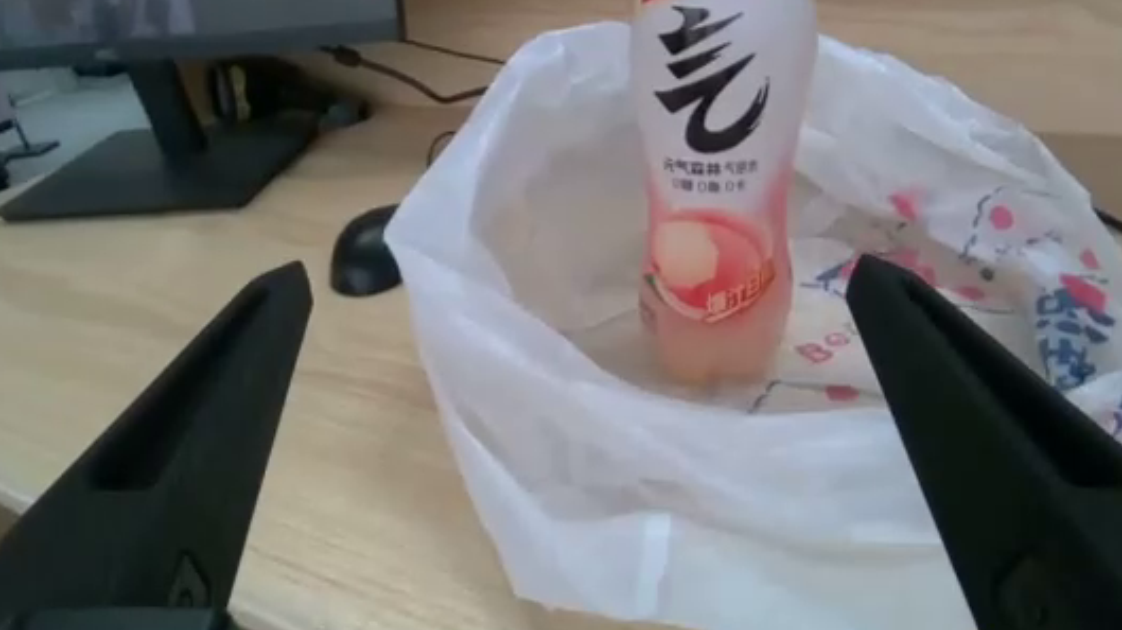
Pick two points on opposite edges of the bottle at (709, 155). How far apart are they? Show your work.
Physical size ≈ 5.3 cm
Edge pixels: (645, 155), (792, 155)
Size in pixels = 792 − 645 = 147 px
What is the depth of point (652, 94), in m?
0.250
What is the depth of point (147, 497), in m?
0.075
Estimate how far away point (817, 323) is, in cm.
34.6
